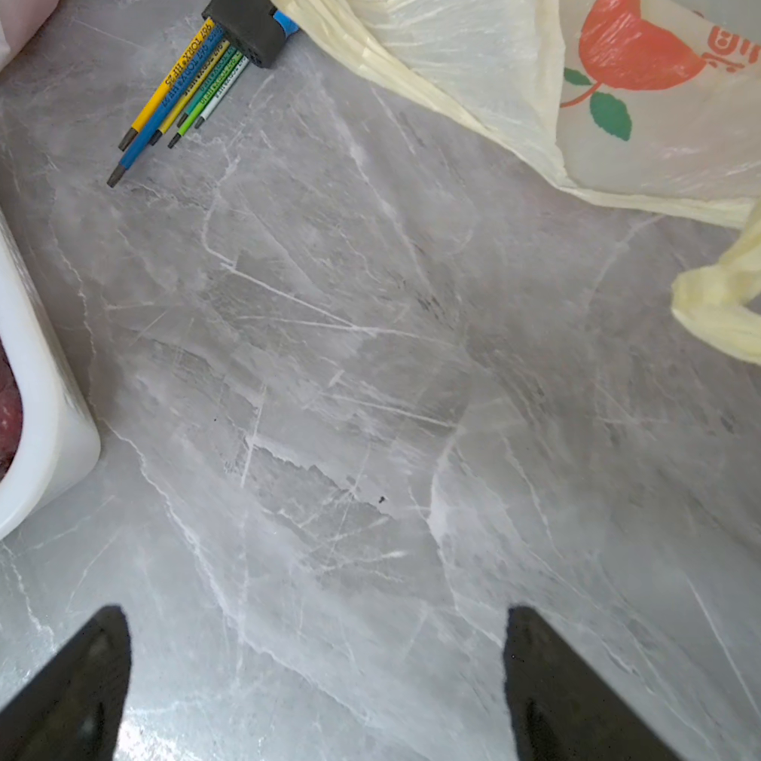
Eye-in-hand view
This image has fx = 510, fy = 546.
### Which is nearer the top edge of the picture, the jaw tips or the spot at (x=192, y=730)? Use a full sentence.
The jaw tips are closer to the top edge than the spot at (x=192, y=730).

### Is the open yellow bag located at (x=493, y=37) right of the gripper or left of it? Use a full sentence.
With respect to the fingers, the open yellow bag located at (x=493, y=37) is located on the right.

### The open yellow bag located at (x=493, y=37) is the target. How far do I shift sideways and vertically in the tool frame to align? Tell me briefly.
Go 69 mm to the right and 100 mm up.

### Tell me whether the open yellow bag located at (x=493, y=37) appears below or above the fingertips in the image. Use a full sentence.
The open yellow bag located at (x=493, y=37) appears above the fingertips in the image.

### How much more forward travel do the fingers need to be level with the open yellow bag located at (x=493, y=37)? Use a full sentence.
Projected onto the approach axis, the distance from the fingertips to the open yellow bag located at (x=493, y=37) comes to 163 mm.

